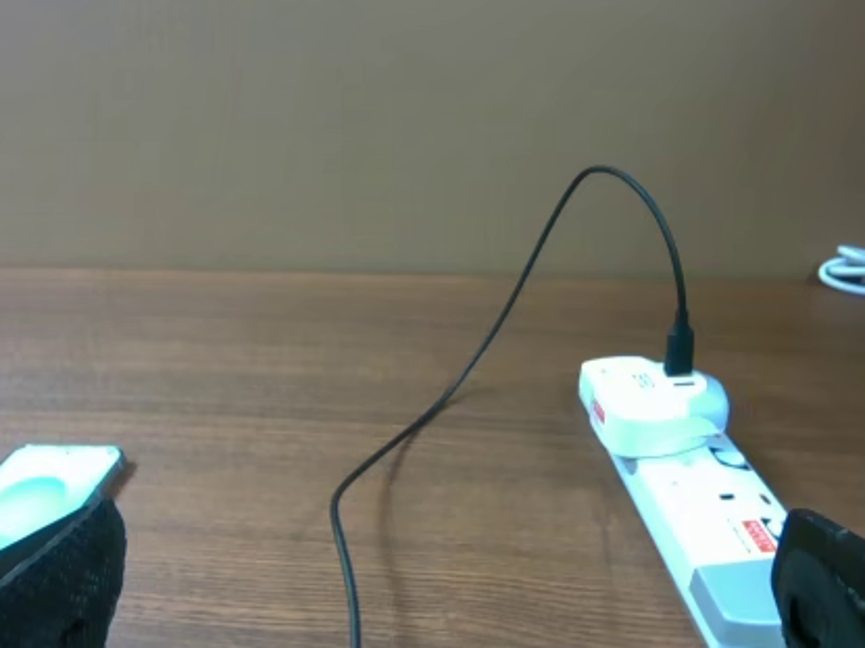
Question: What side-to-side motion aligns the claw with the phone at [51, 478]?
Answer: 22.2 cm to the left

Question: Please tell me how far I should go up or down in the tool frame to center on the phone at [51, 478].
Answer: 17.7 cm down

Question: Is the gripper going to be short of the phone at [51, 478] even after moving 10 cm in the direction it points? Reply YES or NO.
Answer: YES

